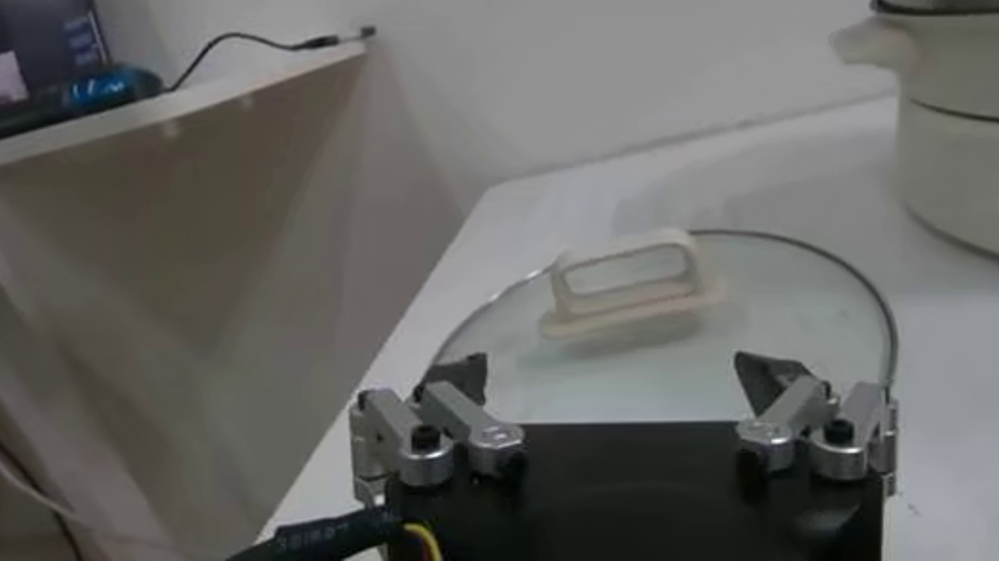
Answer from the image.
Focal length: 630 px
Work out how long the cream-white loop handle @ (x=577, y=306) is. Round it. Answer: 9 cm
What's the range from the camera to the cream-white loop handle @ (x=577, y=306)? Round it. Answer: 38 cm
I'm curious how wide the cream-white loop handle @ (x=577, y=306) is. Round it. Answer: 4 cm
